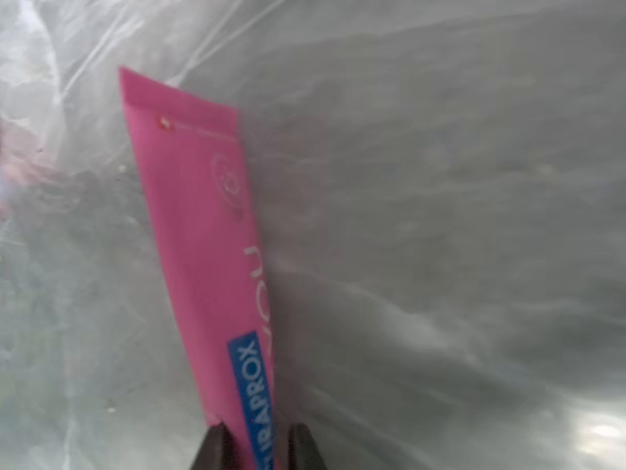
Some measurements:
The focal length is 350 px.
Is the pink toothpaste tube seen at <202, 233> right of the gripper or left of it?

Left.

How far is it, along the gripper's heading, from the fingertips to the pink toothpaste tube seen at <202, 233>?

0.012 metres.

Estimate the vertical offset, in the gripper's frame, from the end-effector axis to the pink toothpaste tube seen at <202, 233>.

Up 0.053 metres.

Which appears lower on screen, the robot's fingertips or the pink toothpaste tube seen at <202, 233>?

The robot's fingertips.

